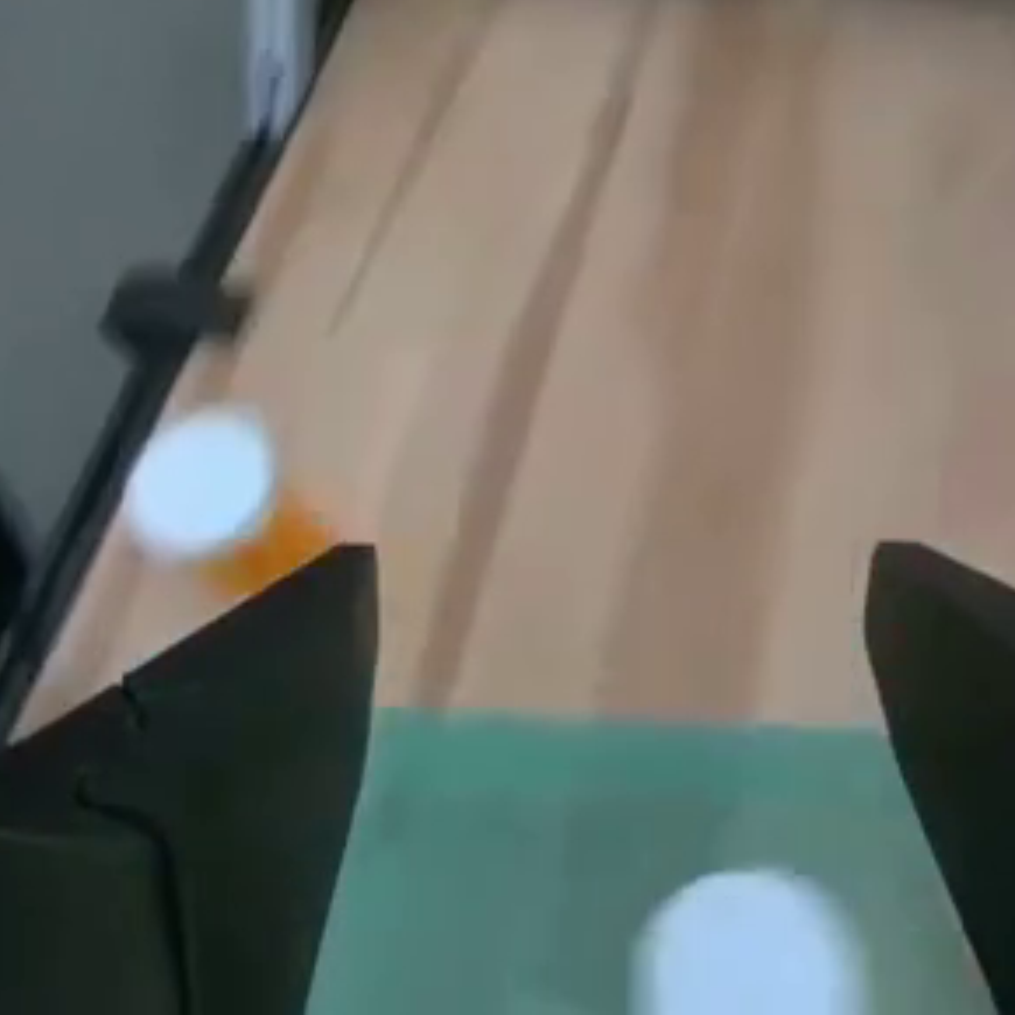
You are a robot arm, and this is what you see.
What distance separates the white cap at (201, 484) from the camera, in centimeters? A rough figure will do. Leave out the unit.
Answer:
33
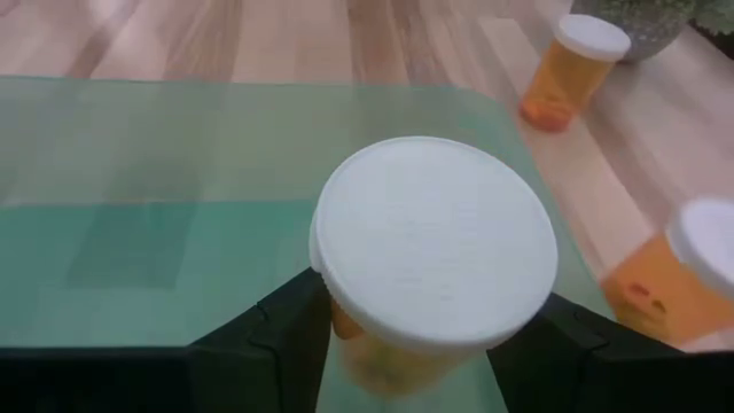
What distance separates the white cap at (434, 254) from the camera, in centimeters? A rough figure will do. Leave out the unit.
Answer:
7
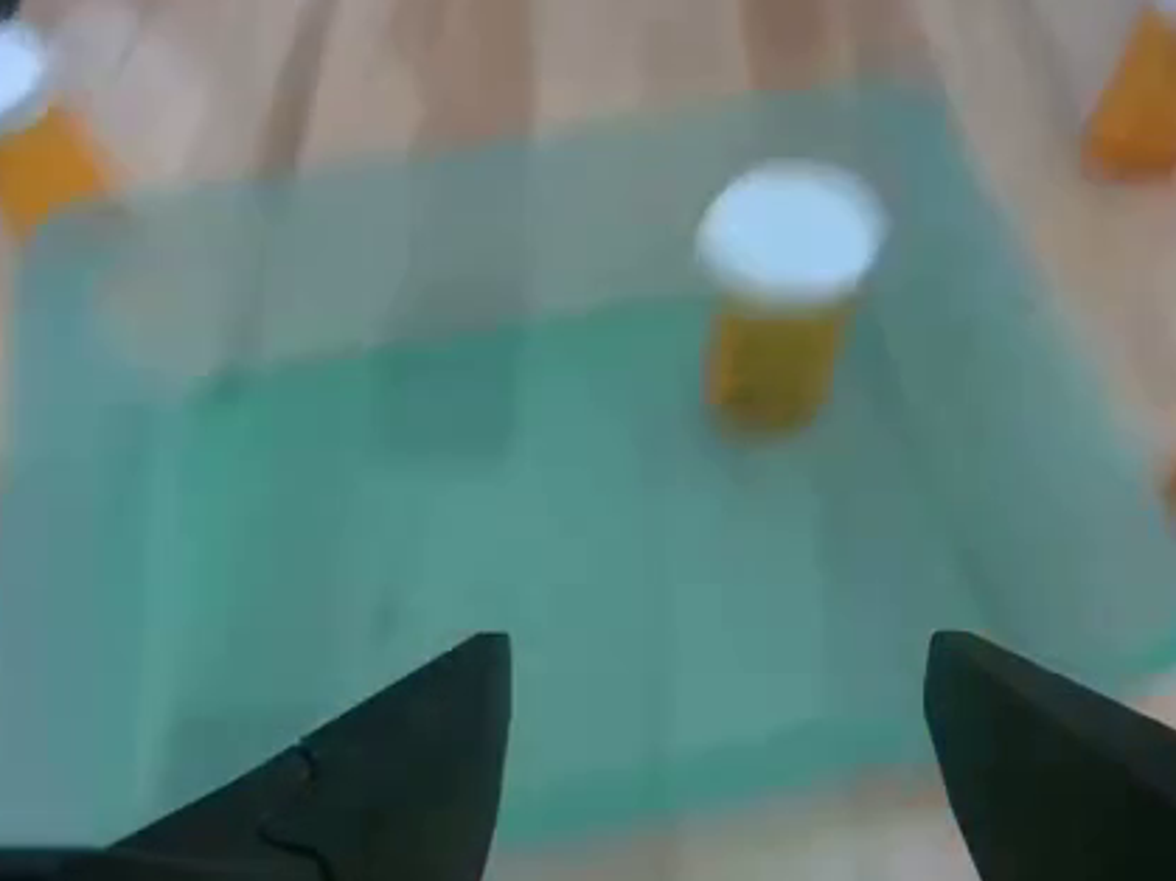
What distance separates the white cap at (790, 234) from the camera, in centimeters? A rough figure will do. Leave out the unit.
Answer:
23
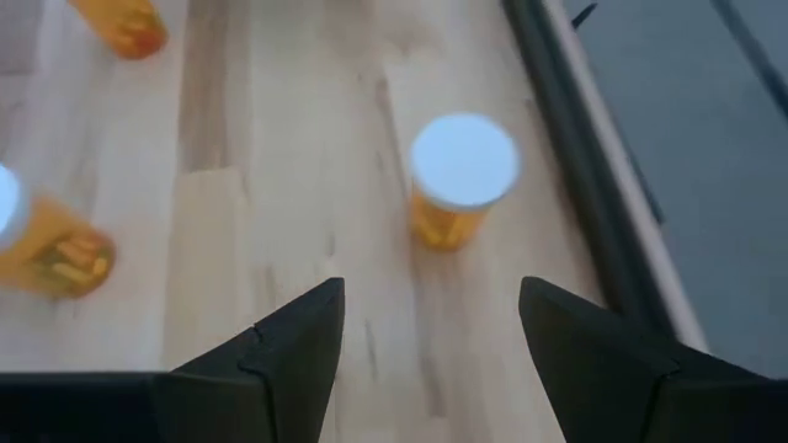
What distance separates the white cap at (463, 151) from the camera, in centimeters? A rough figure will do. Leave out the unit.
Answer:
17
